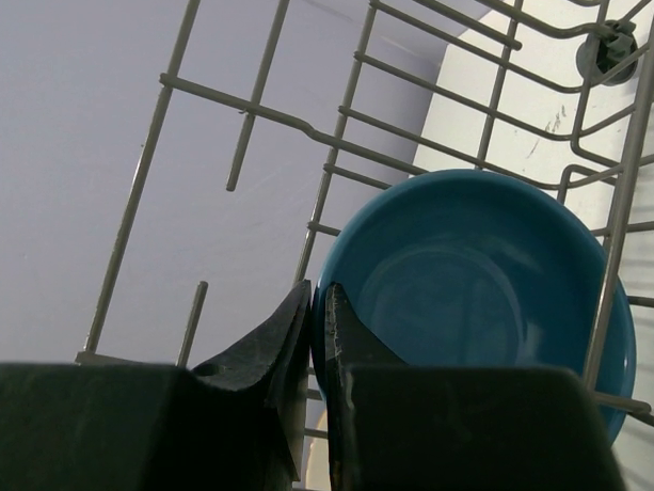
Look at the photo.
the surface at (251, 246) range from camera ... 21.8 inches.
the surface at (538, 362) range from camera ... 6.7 inches.
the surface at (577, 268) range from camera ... 6.2 inches.
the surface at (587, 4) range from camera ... 9.3 inches.
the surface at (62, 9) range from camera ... 19.4 inches.
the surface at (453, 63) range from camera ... 19.6 inches.
